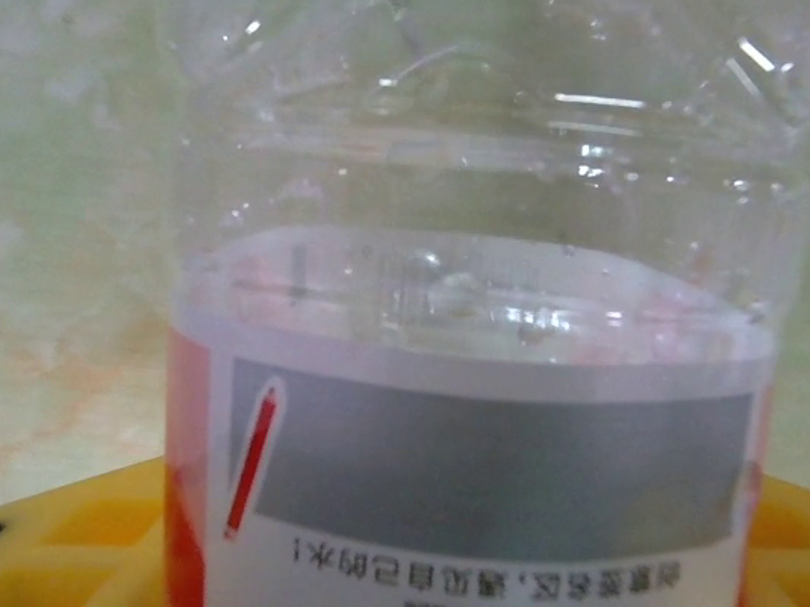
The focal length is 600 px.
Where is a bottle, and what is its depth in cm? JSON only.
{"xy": [494, 197], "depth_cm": 11.6}
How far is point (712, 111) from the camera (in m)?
0.113
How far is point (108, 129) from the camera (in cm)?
11.6
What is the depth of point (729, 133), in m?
0.114
